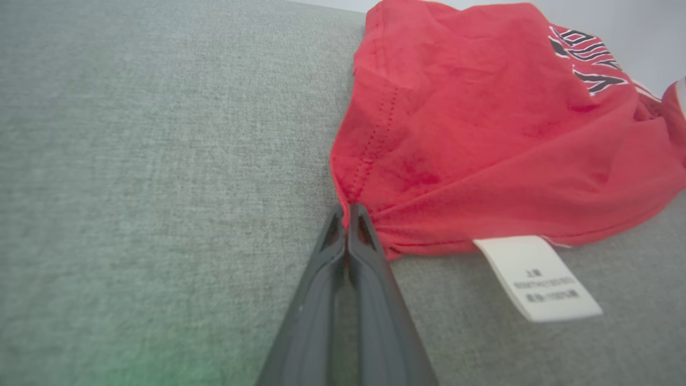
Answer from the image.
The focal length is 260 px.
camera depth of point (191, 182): 93 mm
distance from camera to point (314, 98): 128 mm
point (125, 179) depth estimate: 88 mm
